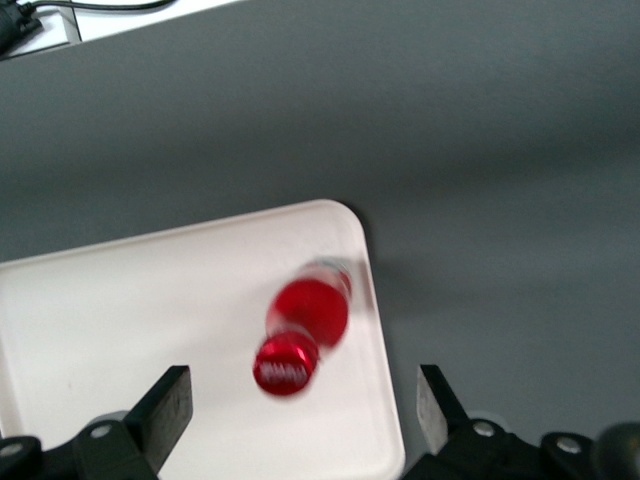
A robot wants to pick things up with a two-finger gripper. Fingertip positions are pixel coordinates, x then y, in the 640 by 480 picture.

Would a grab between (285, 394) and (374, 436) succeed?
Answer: No

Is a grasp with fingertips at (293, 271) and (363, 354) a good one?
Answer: No

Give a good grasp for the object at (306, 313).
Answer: [[253, 314], [344, 352]]

